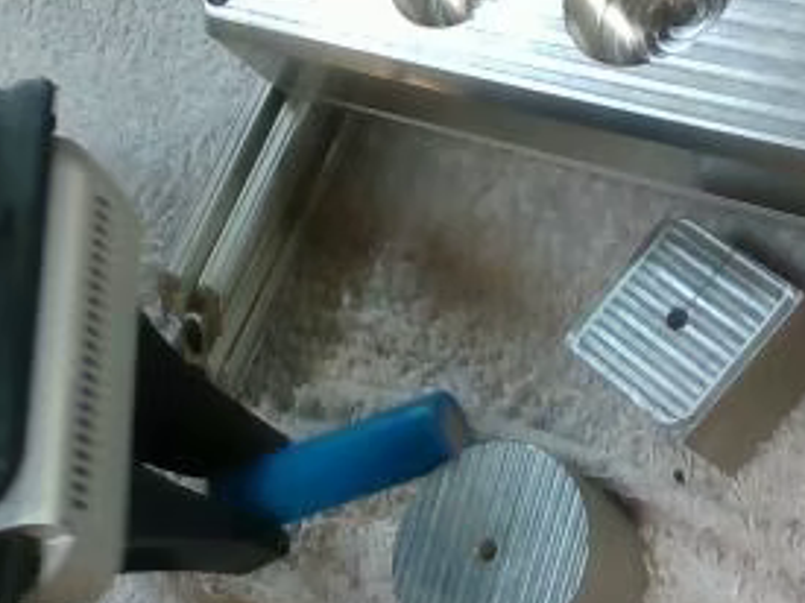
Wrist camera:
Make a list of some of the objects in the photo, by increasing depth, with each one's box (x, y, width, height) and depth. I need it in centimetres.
metal rod: [199, 100, 146, 289], 47.5 cm
metal rod: [158, 85, 129, 269], 48.0 cm

